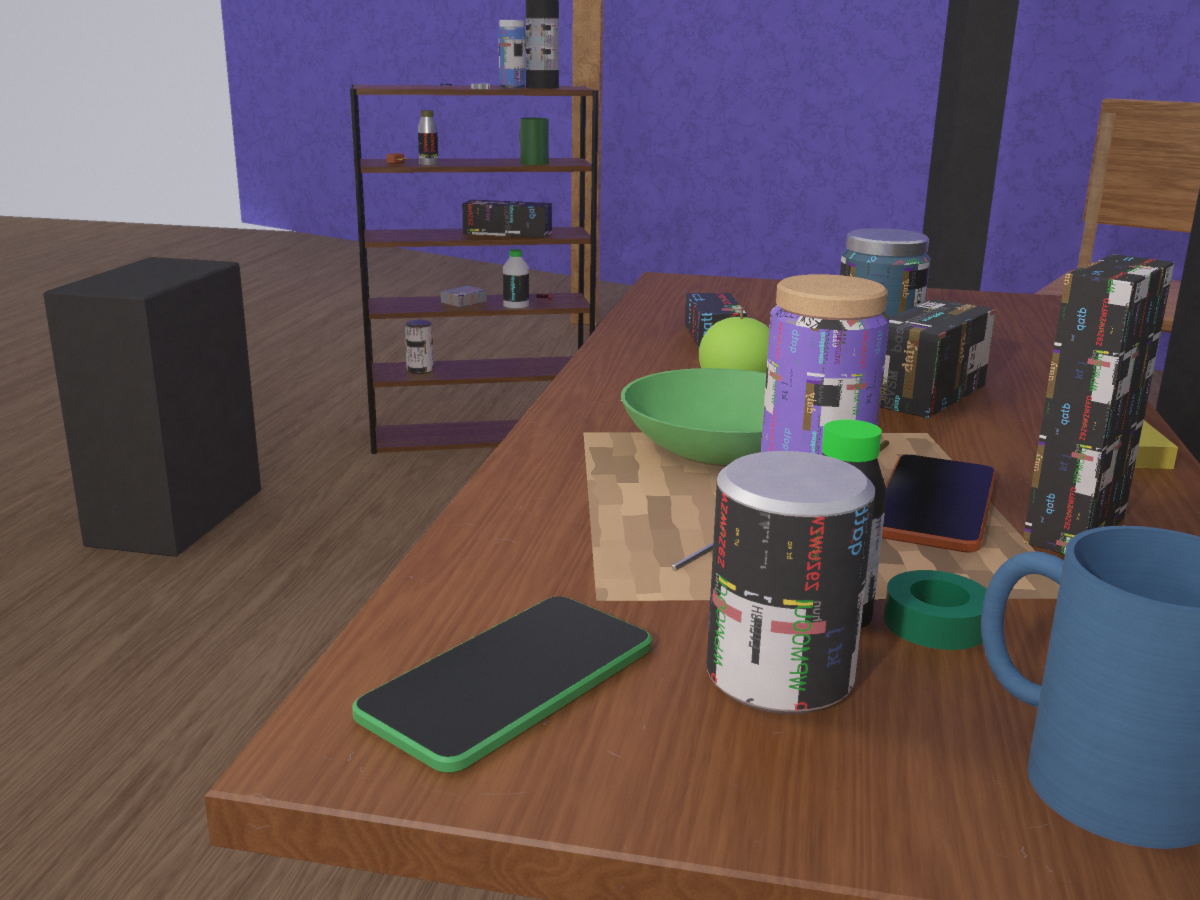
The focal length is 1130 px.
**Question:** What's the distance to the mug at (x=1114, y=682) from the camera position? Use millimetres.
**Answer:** About 444 mm from the camera.

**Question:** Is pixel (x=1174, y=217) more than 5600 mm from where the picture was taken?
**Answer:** no

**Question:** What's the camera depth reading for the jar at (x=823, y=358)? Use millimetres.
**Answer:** That's 709 mm.

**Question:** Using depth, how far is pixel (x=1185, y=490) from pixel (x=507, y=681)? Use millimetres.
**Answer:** About 545 mm apart.

